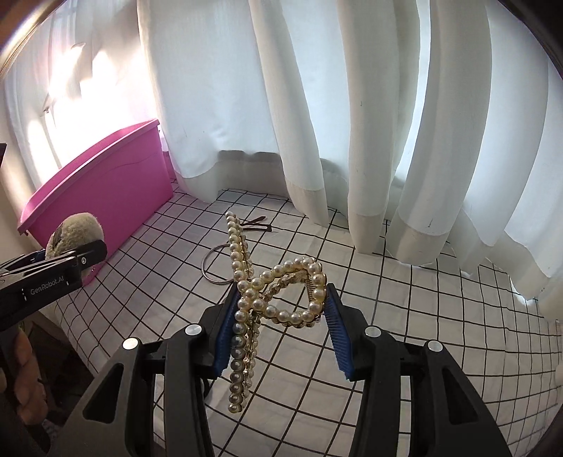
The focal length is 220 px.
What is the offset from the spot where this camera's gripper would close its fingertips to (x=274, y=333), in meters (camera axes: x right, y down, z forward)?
(-0.011, 0.069, 0.101)

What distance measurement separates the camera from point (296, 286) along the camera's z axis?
272mm

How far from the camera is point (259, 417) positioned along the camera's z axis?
16.3 centimetres

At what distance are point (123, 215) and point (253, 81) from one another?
0.337 metres

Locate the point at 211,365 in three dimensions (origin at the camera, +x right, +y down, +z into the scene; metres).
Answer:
(-0.025, 0.043, 0.063)

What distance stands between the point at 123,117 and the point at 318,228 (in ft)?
1.814

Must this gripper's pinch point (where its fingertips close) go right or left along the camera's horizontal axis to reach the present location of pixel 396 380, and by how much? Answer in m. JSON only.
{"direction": "right", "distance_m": 0.034}

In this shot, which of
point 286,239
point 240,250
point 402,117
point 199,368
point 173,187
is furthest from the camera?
point 173,187

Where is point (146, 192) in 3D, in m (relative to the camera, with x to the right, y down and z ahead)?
(-0.277, -0.098, 0.371)

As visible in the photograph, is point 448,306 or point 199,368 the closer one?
point 199,368

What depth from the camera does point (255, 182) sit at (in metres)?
0.417

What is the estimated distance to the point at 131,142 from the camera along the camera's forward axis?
0.288m

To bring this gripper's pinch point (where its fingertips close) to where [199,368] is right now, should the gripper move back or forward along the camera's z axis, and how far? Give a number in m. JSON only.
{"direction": "back", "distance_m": 0.067}

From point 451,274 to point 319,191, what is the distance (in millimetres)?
245

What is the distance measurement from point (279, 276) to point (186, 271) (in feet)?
0.795

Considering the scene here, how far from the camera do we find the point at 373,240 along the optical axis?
0.934 feet

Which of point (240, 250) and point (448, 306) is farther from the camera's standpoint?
point (448, 306)

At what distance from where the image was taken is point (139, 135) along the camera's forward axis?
11.65 inches

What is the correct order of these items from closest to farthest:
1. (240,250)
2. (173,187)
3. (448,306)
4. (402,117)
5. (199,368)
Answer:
(199,368) → (240,250) → (402,117) → (448,306) → (173,187)

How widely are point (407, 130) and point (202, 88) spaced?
1.096 feet

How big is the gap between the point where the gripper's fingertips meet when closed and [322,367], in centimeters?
12.7

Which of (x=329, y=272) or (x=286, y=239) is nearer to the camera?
(x=329, y=272)

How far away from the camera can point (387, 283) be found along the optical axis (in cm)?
26.4

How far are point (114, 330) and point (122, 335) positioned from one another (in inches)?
0.87

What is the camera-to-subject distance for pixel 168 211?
411mm

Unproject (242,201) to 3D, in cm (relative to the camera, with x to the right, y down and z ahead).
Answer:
(-7.8, -7.6, 41.3)

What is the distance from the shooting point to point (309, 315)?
95 millimetres
